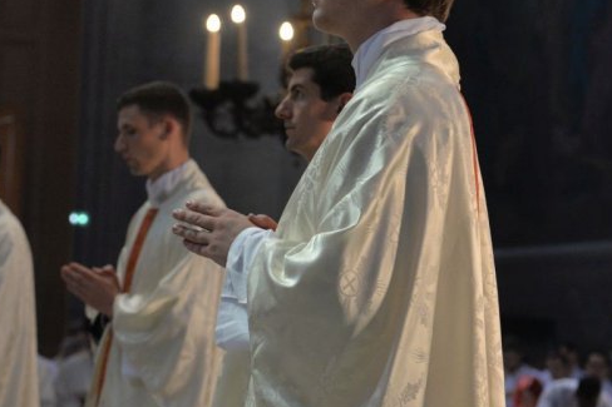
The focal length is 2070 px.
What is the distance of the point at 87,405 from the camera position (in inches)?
265

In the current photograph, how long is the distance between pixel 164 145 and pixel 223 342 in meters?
2.75

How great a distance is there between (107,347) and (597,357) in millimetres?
8450

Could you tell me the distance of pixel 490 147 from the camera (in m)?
23.6

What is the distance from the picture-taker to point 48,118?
1711 centimetres

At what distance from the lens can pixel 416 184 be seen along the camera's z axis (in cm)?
364

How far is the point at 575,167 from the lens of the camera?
21.9 meters

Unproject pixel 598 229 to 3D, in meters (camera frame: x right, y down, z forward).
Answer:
(2.99, 0.27, 21.50)

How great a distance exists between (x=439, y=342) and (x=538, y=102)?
19.1 metres

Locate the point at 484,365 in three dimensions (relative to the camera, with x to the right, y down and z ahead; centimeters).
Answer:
(32, 29, 374)

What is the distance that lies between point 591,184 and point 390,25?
17.9 m

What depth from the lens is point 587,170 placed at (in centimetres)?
2165

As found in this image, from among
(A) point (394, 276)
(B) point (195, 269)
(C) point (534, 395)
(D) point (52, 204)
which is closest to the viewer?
(A) point (394, 276)

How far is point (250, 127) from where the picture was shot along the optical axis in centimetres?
1239

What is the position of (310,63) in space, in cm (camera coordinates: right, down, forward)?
(1, -33, 490)

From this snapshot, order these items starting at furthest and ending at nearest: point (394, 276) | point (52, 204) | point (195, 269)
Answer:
point (52, 204)
point (195, 269)
point (394, 276)

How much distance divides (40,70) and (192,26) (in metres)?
2.46

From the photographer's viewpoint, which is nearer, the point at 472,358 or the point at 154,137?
the point at 472,358

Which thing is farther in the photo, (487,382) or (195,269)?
(195,269)

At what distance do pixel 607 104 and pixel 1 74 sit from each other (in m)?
6.94

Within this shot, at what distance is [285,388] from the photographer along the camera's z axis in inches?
142

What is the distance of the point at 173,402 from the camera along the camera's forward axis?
20.9 feet

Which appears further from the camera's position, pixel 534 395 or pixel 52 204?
pixel 52 204
